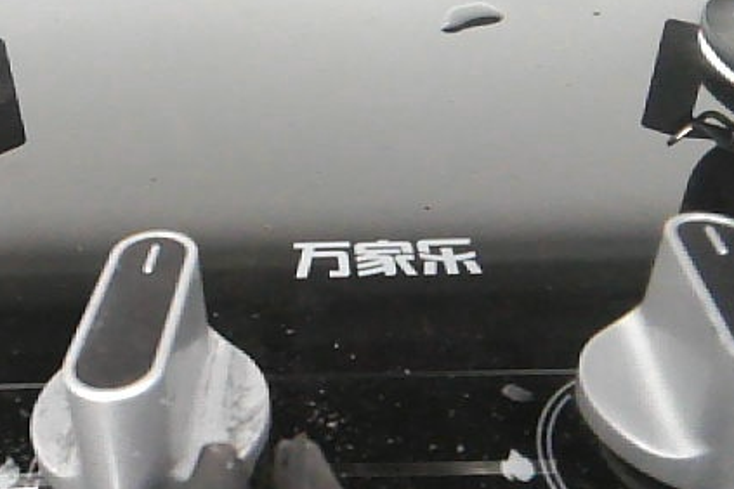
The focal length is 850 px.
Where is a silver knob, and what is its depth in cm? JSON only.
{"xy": [150, 387], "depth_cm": 13.7}
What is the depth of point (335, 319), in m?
0.211
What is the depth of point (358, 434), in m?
0.179
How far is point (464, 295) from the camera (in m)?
0.215
